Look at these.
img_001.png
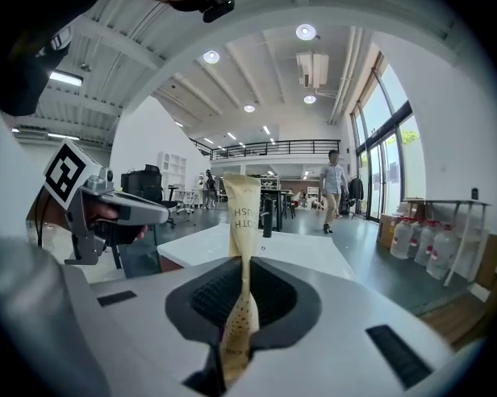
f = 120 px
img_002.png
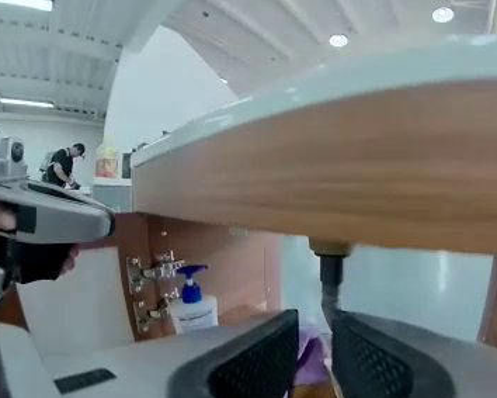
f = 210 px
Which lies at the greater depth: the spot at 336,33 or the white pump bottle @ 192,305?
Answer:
spot at 336,33
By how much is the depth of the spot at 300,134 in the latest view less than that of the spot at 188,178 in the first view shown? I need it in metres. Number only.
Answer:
4.31
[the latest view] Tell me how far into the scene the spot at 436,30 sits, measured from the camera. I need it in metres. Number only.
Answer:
3.45
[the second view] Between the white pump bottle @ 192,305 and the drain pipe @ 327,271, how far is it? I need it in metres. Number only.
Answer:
0.22
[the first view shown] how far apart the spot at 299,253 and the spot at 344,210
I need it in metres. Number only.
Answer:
5.62
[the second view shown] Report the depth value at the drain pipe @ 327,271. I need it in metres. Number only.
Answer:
0.29
